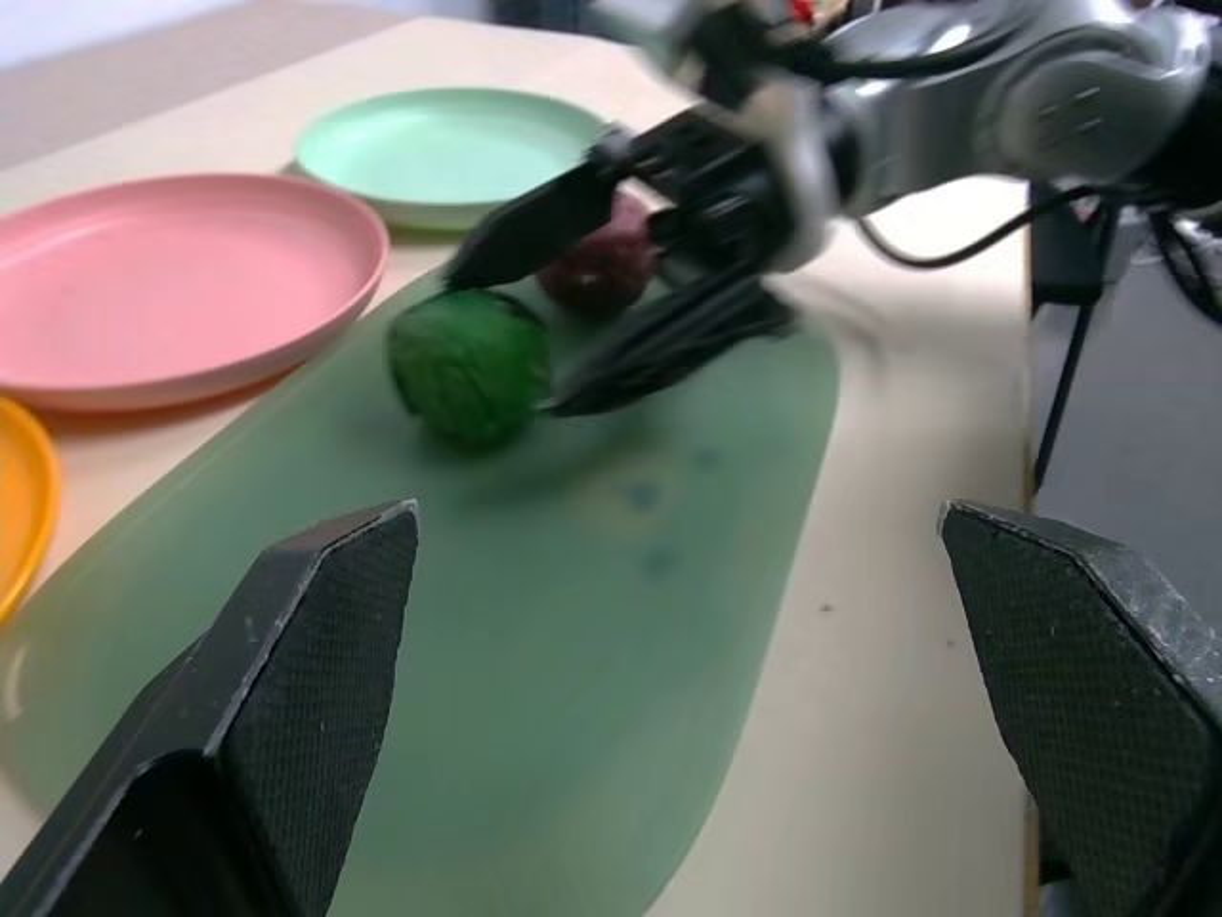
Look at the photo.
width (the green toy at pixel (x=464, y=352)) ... 5.3 cm.
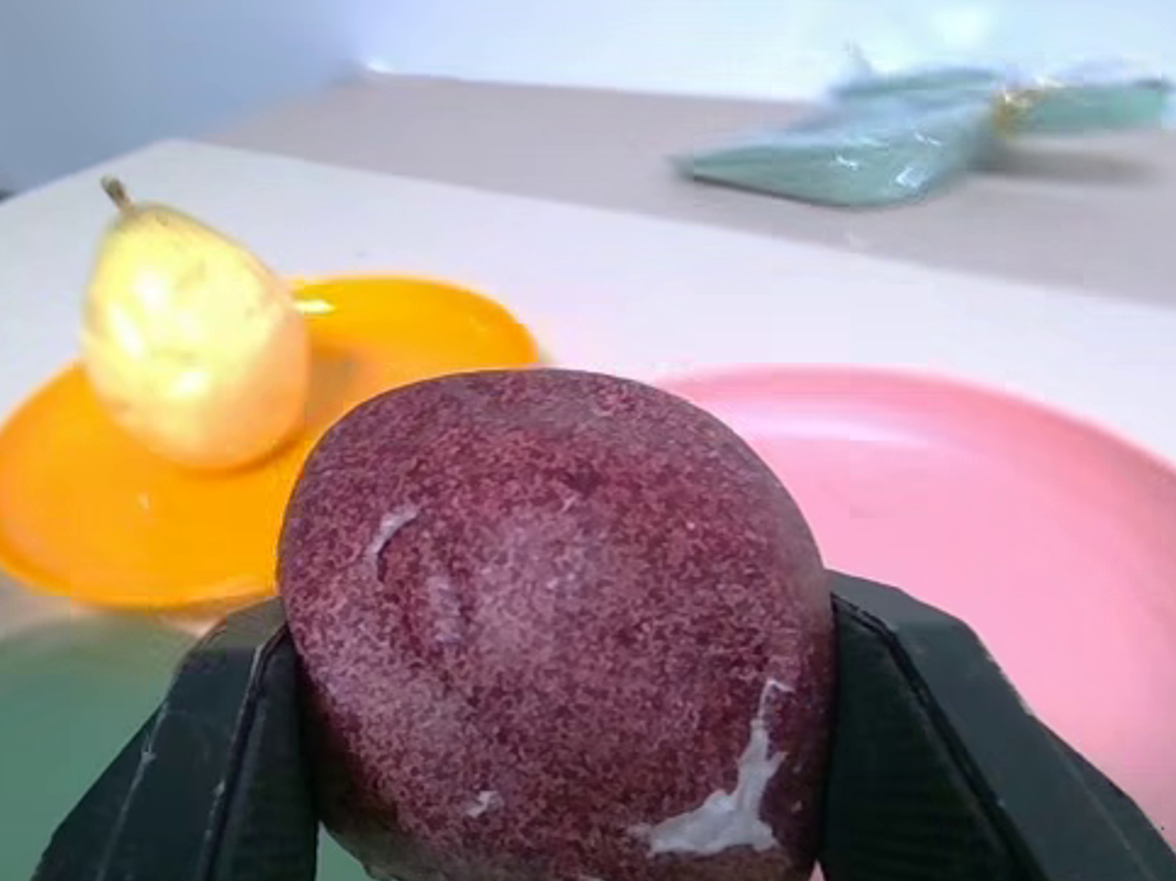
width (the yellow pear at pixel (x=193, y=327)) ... 6.9 cm.
